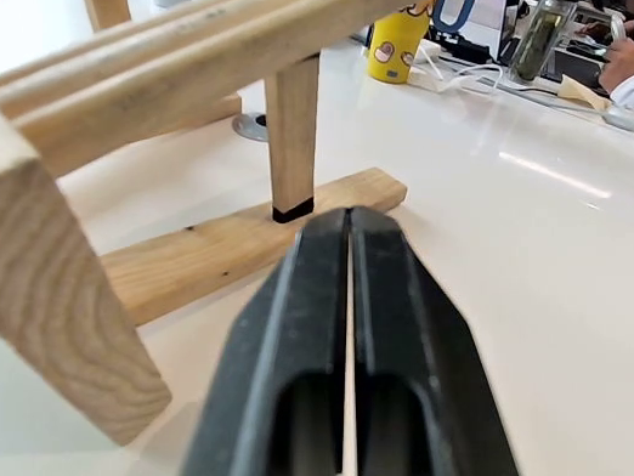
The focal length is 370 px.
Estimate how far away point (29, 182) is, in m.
0.070
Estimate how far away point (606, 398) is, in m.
0.205
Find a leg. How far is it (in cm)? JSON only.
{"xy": [292, 90], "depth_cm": 16.0}
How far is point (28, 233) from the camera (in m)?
0.074
